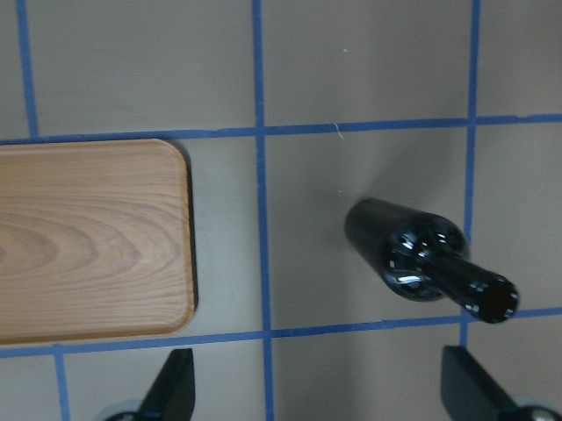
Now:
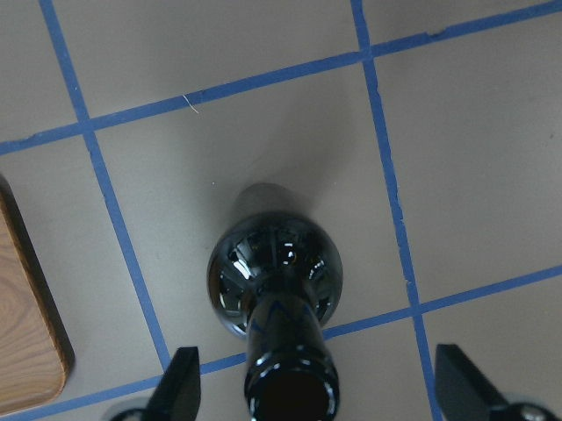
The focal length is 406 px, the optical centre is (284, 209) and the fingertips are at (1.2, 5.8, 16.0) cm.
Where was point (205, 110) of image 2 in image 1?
[348, 137]
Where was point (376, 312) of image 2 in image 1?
[432, 314]
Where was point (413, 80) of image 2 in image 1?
[498, 145]
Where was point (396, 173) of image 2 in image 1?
[473, 211]
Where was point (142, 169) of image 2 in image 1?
[291, 171]
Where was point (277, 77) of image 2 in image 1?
[405, 124]
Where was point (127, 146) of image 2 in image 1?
[285, 151]
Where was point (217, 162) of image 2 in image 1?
[345, 176]
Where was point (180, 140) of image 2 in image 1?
[324, 155]
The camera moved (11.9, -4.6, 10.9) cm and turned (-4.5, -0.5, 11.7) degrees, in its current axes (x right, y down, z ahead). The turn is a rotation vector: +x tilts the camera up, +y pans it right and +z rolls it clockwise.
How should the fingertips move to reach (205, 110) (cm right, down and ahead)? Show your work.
Same point in image 1: (348, 137)
Lens distortion: small
Corrected for the turn = (348, 137) rotated by (4.5, 0.5, -11.7) degrees = (333, 92)
Disparity in x = 333 - 205 = 128 px
Pixels from centre = 333 - 284 = 49 px
Depth = (focal length · move right - pixels from centre · move ahead) / disparity = (406 · 11.9 - 49 · 10.9) / 128 = (4831.4 - 534.1) / 128 = 4297.3 / 128 = 33.6 cm
Right of the camera = (x - centre x) · depth / focal length = (205 - 284) · 33.6 / 406 = -6.5 cm
Down from the camera = (y - centre y) · depth / focal length = (110 - 209) · 33.6 / 406 = -8.2 cm
Offset = (right, down, depth) - fingertips = (-6.5, -8.2, 33.6) - (1.2, 5.8, 16.0) = (-7.7, -14.0, 17.6) cm
Is that point where the fingertips would close? no
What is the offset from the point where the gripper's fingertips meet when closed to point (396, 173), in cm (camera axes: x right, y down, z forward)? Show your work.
Same point in image 1: (473, 211)
Lens distortion: small
Corrected for the turn = (473, 211) rotated by (4.5, 0.5, -11.7) degrees = (472, 140)
Disparity in x = 472 - 396 = 76 px
Pixels from centre = 472 - 284 = 188 px
Depth = (focal length · move right - pixels from centre · move ahead) / disparity = (406 · 11.9 - 188 · 10.9) / 76 = (4831.4 - 2049.2) / 76 = 2782.2 / 76 = 36.6 cm
Right of the camera = (x - centre x) · depth / focal length = (396 - 284) · 36.6 / 406 = 10.1 cm
Down from the camera = (y - centre y) · depth / focal length = (173 - 209) · 36.6 / 406 = -3.2 cm
Offset = (right, down, depth) - fingertips = (10.1, -3.2, 36.6) - (1.2, 5.8, 16.0) = (8.9, -9.0, 20.6) cm
Is that point where the fingertips would close? no
